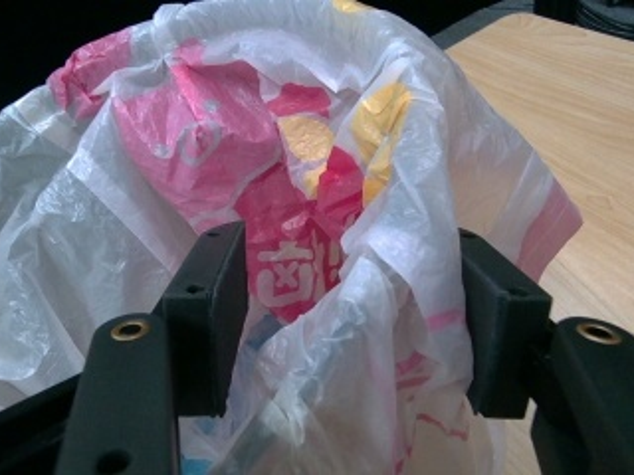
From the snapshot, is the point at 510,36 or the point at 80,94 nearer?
the point at 80,94

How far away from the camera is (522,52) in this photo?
524 millimetres

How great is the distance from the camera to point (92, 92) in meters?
0.185

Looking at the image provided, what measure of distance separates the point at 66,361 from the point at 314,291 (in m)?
0.111

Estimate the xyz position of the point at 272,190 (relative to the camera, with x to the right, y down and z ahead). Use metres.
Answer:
(-0.020, -0.020, 0.187)

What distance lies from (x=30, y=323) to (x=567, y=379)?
18.3 cm

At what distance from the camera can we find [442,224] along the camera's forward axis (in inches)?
2.95

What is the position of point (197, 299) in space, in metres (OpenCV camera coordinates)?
(-0.020, 0.010, 0.071)

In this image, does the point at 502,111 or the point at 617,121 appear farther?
the point at 502,111

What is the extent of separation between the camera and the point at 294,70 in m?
0.143

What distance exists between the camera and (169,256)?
18.5 cm

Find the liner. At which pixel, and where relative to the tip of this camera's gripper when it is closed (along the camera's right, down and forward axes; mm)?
(369, 287), offset (6, 1, -46)

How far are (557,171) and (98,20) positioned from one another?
3.402 feet

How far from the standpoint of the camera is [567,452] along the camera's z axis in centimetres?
6.7

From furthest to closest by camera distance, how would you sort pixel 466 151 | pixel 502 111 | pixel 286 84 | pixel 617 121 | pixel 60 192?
pixel 502 111
pixel 617 121
pixel 60 192
pixel 286 84
pixel 466 151

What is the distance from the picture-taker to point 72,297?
6.74 inches

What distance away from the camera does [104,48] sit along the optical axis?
7.17 inches

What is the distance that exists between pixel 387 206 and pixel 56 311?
0.155 m
